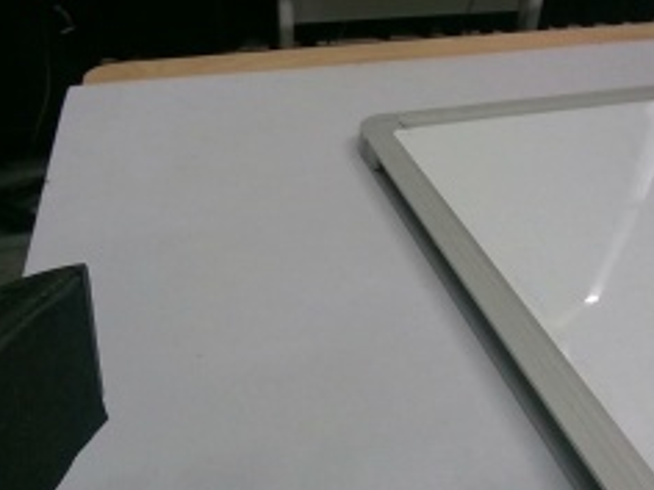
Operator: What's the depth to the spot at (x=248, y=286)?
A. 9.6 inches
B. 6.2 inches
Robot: A.
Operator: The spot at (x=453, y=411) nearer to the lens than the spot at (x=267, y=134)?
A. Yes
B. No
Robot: A.
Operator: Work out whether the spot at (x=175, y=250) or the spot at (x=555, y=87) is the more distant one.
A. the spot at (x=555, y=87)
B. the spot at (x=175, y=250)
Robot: A.
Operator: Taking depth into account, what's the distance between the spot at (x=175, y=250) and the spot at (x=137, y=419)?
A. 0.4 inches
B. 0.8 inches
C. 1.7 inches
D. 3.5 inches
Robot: D.
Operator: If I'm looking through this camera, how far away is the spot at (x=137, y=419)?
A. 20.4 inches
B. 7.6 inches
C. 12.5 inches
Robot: B.
